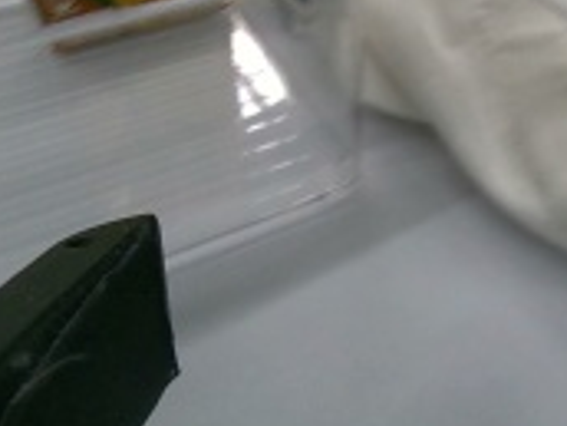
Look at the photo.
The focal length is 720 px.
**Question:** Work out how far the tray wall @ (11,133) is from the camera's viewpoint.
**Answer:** 24.1 centimeters.

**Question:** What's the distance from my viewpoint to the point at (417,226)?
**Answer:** 20.6 centimeters.

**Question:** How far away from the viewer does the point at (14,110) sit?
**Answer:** 24.8 centimeters.

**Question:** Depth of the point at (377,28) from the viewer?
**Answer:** 21.4 centimeters.

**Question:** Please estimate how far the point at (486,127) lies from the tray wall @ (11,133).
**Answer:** 14.7 centimeters.

